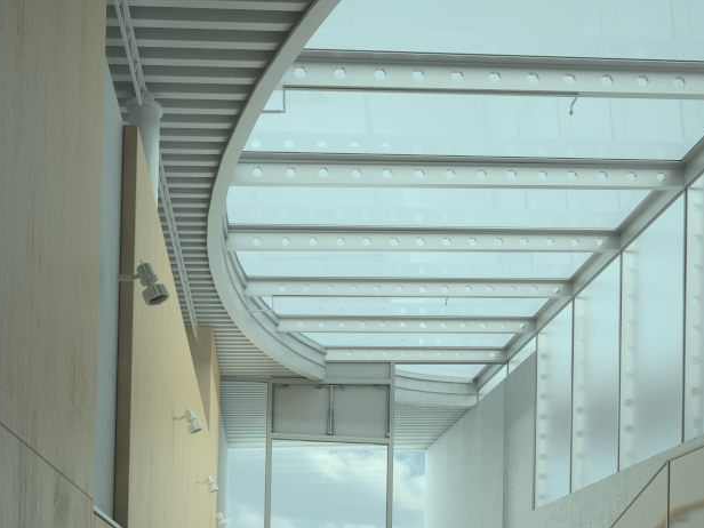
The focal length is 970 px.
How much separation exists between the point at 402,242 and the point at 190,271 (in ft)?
7.79

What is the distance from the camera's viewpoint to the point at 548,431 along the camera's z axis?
45.5ft

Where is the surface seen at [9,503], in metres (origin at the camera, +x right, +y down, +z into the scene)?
(-0.91, 0.61, 2.56)

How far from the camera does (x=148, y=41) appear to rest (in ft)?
23.3

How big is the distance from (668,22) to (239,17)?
3.21 meters

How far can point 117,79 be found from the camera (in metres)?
7.51

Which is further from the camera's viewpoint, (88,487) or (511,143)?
(511,143)

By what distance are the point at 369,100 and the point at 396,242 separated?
3.28 m

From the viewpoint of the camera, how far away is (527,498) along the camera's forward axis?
14404 millimetres

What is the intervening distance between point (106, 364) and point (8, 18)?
219 cm

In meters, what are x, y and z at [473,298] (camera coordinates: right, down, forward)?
(1.69, 0.46, 14.17)

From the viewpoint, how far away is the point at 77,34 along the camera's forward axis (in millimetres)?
3860

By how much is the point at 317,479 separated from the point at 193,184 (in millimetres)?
7631

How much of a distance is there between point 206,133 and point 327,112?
4.07ft

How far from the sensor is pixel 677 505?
18.6 ft

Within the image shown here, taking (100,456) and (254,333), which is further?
(254,333)

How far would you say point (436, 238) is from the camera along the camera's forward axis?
1168 cm

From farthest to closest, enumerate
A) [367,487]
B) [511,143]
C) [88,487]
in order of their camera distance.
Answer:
[367,487], [511,143], [88,487]

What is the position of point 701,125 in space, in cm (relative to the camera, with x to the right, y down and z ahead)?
(313, -118, 957)

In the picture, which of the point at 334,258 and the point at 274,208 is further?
the point at 334,258

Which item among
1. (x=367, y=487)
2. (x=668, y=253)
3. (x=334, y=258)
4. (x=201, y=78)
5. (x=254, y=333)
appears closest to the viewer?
(x=201, y=78)

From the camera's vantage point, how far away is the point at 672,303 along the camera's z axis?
10151 mm

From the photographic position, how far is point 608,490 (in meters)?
11.1
